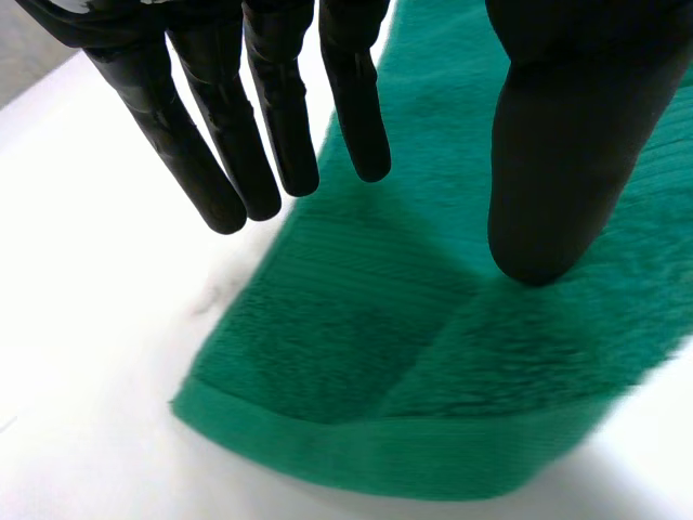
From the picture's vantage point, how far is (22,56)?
0.549 meters

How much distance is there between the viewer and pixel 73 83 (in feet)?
1.645

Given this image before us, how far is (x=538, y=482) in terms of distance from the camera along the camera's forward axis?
0.123 m

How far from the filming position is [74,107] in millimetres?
446

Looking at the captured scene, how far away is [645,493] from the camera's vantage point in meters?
0.117

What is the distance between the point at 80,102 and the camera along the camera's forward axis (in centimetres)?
45.0

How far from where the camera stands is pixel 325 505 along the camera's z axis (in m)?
0.131

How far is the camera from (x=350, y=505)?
129mm
